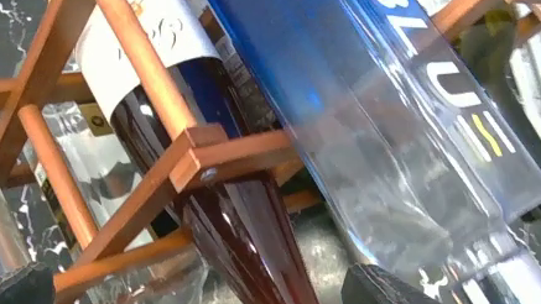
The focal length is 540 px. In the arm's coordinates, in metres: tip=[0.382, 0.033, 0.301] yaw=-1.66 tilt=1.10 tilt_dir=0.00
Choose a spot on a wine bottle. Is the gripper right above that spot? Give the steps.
Wine bottle: pixel (344, 58)
Going straight down, the gripper lands at: (253, 301)
Offset right in the image ≈ 0.047 m
Offset up in the image ≈ 0.088 m
Image right, in the arm's axes = (cos(yaw), sin(yaw)) = (cos(-1.66), sin(-1.66)) = (-0.089, -0.996)
Image up, in the arm's axes = (-sin(yaw), cos(yaw)) = (0.996, -0.089)
Move = offset right × image right + offset up × image up = 0.047 × (-0.089, -0.996) + 0.088 × (0.996, -0.089) = (0.083, -0.055) m
Target = tip + move = (0.382, 0.033) + (0.083, -0.055) = (0.465, -0.022) m
Length of the move = √(0.083² + (-0.055)²) = 0.100 m
Lined up (within 0.02 m)? 0.100 ≥ 0.02, so no
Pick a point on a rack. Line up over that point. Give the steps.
Rack: pixel (140, 46)
Going straight down, the gripper lands at: (253, 301)
Offset right in the image ≈ -0.037 m
Offset up in the image ≈ 0.104 m
Image right, in the arm's axes = (cos(yaw), sin(yaw)) = (cos(-1.66), sin(-1.66)) = (-0.089, -0.996)
Image up, in the arm's axes = (-sin(yaw), cos(yaw)) = (0.996, -0.089)
Move = offset right × image right + offset up × image up = -0.037 × (-0.089, -0.996) + 0.104 × (0.996, -0.089) = (0.107, 0.028) m
Target = tip + move = (0.382, 0.033) + (0.107, 0.028) = (0.489, 0.061) m
Length of the move = √(0.107² + 0.028²) = 0.111 m
Lined up to begin with (within 0.02 m)? 0.111 ≥ 0.02, so no
